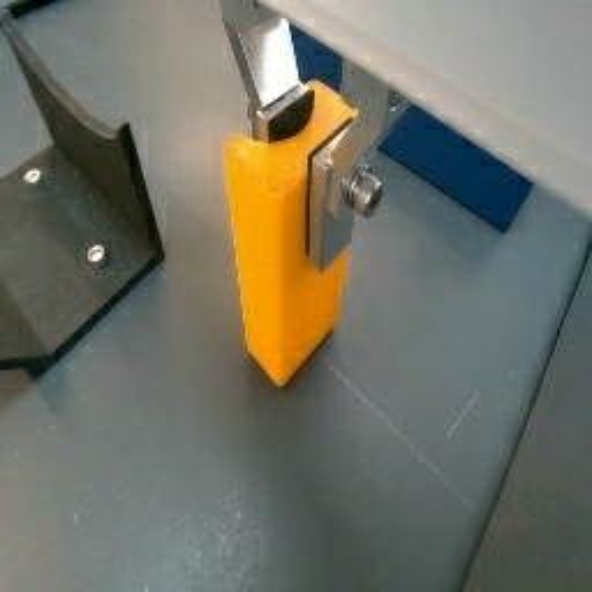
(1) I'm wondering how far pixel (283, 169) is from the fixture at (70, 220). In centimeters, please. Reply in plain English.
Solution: The distance separating the fixture at (70, 220) and pixel (283, 169) is roughly 17.3 centimeters.
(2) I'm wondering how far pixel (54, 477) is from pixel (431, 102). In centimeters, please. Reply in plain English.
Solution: The distance separating pixel (431, 102) and pixel (54, 477) is roughly 19.8 centimeters.
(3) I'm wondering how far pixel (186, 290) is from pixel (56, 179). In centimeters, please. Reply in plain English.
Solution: The distance separating pixel (56, 179) and pixel (186, 290) is roughly 11.7 centimeters.
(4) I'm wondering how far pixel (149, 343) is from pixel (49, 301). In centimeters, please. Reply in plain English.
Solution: The distance separating pixel (49, 301) and pixel (149, 343) is roughly 6.1 centimeters.
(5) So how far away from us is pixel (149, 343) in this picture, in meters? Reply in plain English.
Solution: Relative to the camera, pixel (149, 343) sits at a depth of 0.205 meters.
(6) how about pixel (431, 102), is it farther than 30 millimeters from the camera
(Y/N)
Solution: Y
